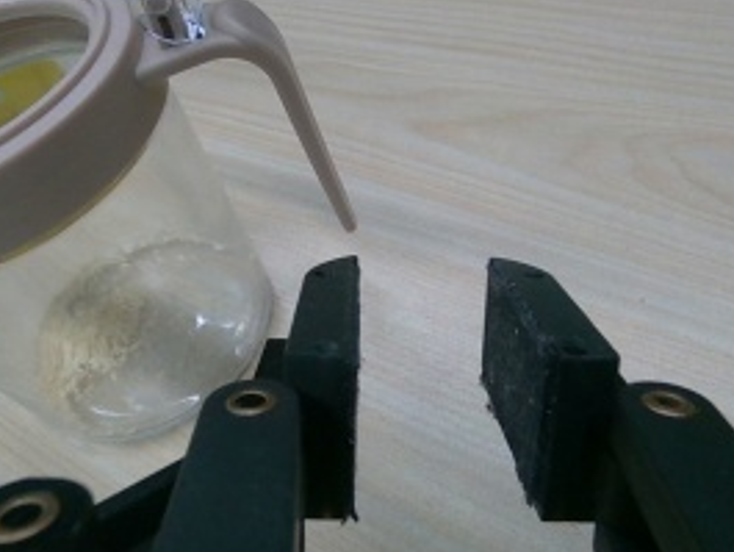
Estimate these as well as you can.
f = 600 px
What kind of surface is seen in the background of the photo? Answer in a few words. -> Light wood-grain surface
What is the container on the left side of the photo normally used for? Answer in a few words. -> Holding and dispensing food or seasoning
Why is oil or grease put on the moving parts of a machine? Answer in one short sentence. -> It reduces friction and wear between the parts.
How far is the spot at pixel (646, 4) from me, looking through this camera? Measure in mm. -> 248
Work out how far the jar at (45, 256) is from the camera's viewpoint. Measure in mm. -> 113
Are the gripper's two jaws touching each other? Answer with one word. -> No
Between the spot at pixel (591, 253) and the spot at pixel (596, 536), which is further from where the shot was taken? -> spot at pixel (591, 253)
